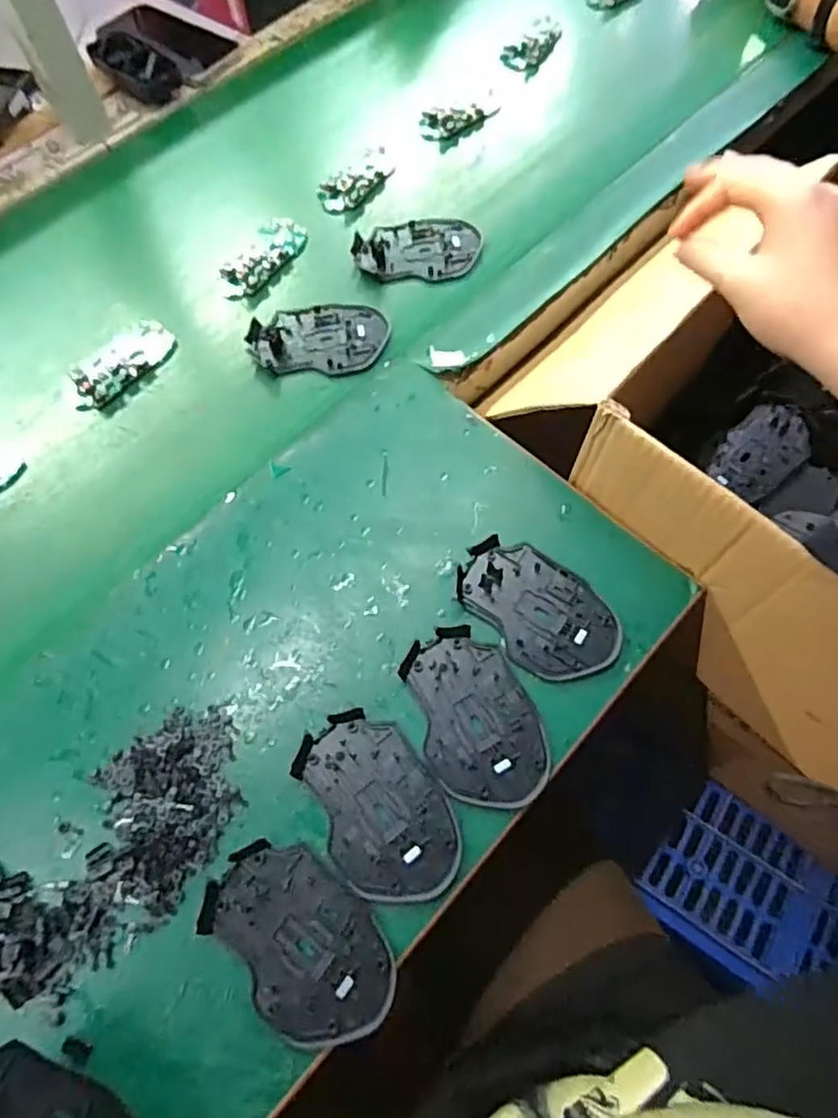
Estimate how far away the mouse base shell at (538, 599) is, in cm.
43.8
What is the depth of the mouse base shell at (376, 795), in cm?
38.6
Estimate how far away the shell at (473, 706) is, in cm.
40.7
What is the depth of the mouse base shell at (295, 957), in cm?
35.7
